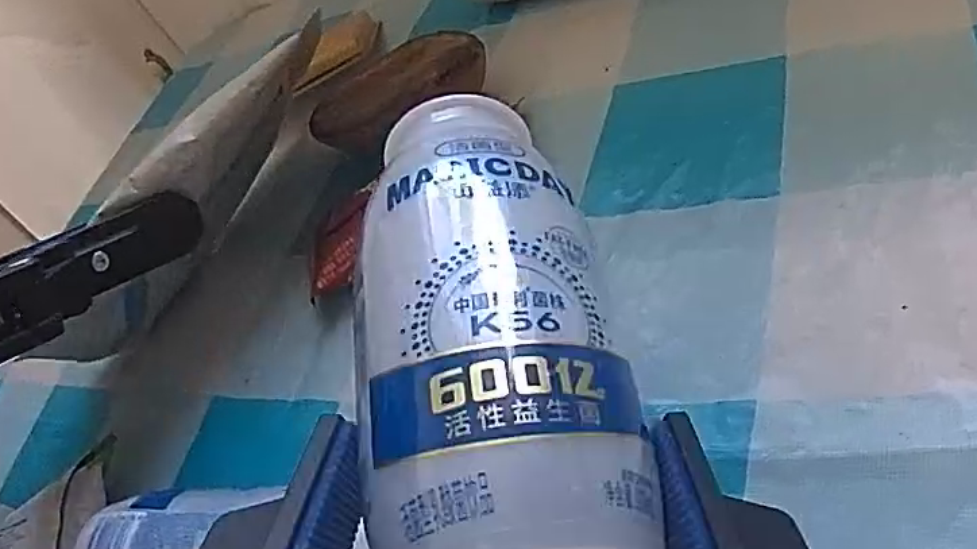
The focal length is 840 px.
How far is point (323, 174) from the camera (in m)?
0.31
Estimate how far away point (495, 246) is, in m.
0.12
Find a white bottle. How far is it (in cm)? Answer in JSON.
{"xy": [512, 490], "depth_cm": 9.4}
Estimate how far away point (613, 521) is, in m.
0.09
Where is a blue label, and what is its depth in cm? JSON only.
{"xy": [482, 393], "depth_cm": 10.2}
